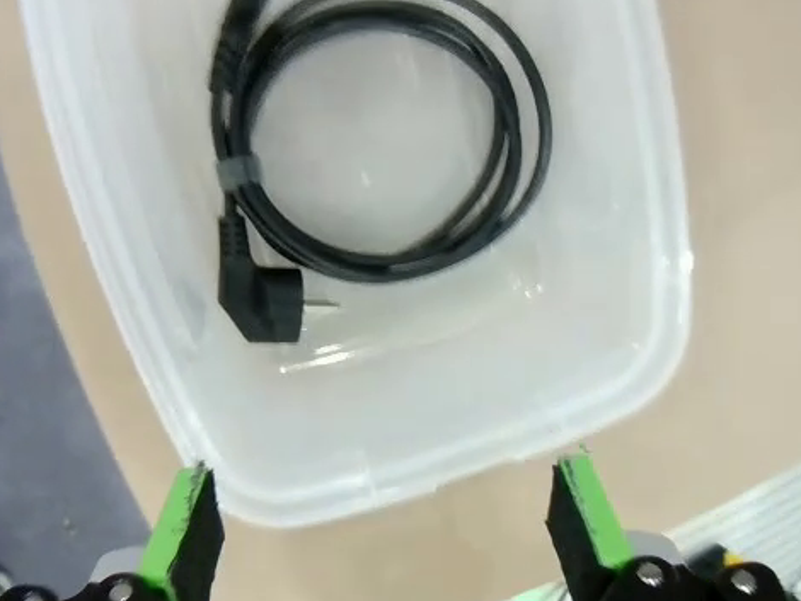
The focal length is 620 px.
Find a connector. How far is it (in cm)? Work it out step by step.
Position in the image: (261, 300)
Edge pixels: (218, 278), (302, 278)
Size in pixels = 302 - 218 = 84 px
Actual size ≈ 3.8 cm
Distance from the camera = focal length × actual size / size in pixels = 620 × 3.8 / 84 = 28.0 cm
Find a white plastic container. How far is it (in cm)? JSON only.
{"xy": [435, 380], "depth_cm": 34.8}
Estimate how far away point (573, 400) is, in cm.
24.8
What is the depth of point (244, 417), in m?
0.324
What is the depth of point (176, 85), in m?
0.268
